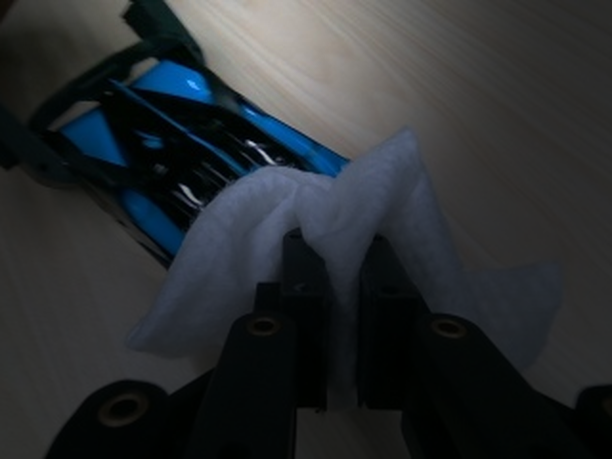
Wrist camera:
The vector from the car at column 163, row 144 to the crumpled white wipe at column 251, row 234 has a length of 6.6 centimetres.
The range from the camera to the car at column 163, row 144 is 14.2 centimetres.
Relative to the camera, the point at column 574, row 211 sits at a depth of 15.5 centimetres.
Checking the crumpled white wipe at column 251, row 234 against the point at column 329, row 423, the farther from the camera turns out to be the point at column 329, row 423.
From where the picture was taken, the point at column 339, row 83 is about 19.6 centimetres away.
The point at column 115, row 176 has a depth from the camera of 13.6 centimetres.
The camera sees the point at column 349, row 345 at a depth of 8.5 centimetres.
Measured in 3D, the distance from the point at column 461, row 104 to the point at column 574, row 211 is 6.5 centimetres.
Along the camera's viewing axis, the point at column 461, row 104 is 18.7 centimetres out.
